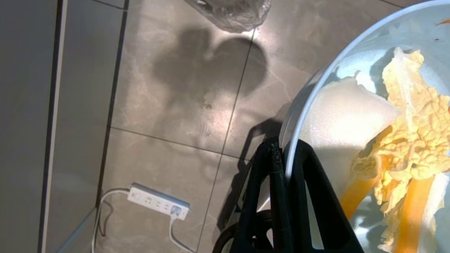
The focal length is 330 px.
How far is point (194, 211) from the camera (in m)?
1.220
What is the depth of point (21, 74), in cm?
49.7
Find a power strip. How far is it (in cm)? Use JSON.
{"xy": [144, 197], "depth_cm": 115.4}
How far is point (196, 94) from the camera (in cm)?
106.9
